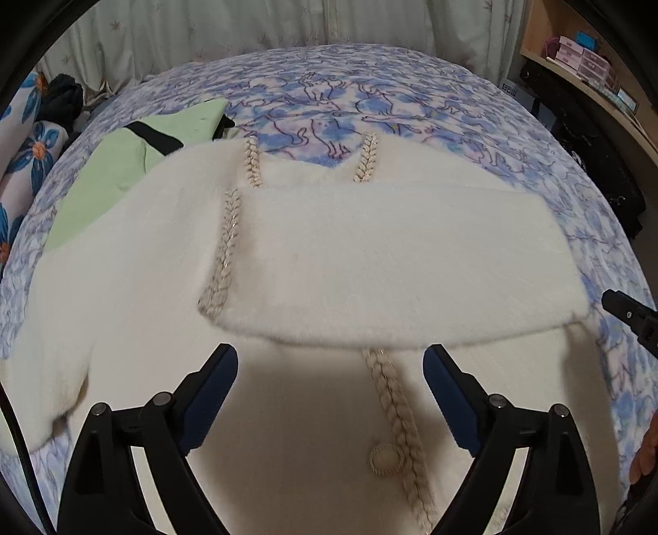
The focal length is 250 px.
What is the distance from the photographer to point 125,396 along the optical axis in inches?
5.10

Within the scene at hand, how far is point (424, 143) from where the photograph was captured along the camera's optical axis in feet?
0.997

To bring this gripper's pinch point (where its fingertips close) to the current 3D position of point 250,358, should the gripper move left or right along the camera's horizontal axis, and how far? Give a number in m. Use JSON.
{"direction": "left", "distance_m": 0.049}

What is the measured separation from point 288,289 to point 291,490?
13.5 centimetres

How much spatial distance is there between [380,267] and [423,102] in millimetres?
423

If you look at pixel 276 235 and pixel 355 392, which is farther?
pixel 276 235

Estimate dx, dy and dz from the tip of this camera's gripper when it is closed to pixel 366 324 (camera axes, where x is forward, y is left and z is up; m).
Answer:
(0.031, -0.026, 0.005)

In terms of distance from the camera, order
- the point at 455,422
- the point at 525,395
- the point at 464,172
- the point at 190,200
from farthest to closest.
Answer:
the point at 464,172, the point at 190,200, the point at 525,395, the point at 455,422

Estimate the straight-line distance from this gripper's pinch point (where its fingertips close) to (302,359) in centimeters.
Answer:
3.5

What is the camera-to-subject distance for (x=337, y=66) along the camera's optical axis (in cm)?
47.8

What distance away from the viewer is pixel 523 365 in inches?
5.99

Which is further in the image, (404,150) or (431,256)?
(404,150)

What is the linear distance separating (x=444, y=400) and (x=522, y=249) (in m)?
0.212

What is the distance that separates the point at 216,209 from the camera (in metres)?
0.209

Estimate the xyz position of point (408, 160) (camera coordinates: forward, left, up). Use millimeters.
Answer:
(256, -93, 135)

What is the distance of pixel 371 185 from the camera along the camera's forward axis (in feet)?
0.782

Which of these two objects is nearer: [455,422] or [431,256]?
[455,422]

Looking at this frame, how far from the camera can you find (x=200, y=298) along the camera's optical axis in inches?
6.05

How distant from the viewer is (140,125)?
0.281 meters

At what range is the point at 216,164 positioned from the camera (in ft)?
0.754

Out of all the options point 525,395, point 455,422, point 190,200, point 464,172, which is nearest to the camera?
point 455,422

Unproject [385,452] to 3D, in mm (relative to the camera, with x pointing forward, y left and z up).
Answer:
(124, -35, -104)

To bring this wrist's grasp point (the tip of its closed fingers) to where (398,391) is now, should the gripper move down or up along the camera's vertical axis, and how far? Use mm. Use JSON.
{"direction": "down", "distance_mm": 37}

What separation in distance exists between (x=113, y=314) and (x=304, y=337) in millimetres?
162

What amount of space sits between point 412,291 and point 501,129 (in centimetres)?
49.8

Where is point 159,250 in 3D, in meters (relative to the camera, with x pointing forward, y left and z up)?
(0.179, 0.142, 0.025)

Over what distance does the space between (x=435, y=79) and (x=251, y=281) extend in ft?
2.328
